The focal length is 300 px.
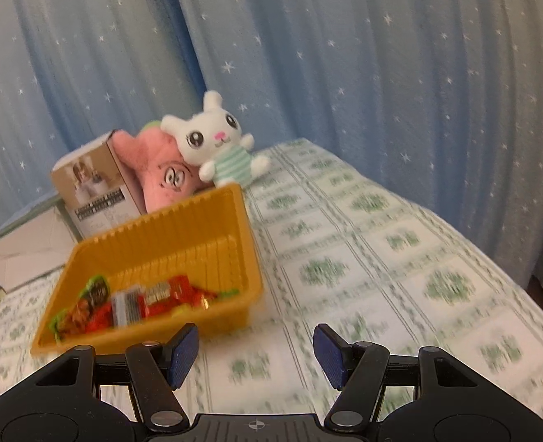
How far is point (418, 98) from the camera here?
2.212 ft

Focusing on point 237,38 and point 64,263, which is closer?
point 64,263

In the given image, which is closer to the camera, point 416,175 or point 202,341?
point 202,341

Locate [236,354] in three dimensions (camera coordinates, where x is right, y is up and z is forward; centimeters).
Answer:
(-3.2, -12.2, 26.3)

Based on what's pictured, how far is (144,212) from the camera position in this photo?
1.811ft

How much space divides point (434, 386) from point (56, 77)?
39.76 inches

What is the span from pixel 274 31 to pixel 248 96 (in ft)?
0.575

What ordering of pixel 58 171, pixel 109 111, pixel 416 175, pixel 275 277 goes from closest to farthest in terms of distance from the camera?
pixel 275 277
pixel 58 171
pixel 109 111
pixel 416 175

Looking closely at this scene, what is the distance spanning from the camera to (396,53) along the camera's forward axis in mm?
630

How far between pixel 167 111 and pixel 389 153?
58.0 centimetres

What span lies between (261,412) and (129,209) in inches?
17.72

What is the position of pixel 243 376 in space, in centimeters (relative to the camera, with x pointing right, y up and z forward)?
(-2.3, -13.3, 24.0)

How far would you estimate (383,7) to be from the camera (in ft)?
1.861

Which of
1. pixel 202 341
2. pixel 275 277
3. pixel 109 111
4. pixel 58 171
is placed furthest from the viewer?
pixel 109 111

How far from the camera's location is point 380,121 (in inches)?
29.45

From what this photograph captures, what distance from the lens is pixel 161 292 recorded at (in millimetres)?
317

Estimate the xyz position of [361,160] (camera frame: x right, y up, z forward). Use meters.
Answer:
(0.247, 0.169, 0.812)

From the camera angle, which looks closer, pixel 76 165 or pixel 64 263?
pixel 76 165

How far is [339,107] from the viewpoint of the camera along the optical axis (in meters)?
0.737

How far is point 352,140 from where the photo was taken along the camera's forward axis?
0.784 meters

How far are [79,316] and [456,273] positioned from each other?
0.416 metres

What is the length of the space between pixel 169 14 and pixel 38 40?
1.485 feet

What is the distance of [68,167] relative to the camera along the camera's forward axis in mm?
465
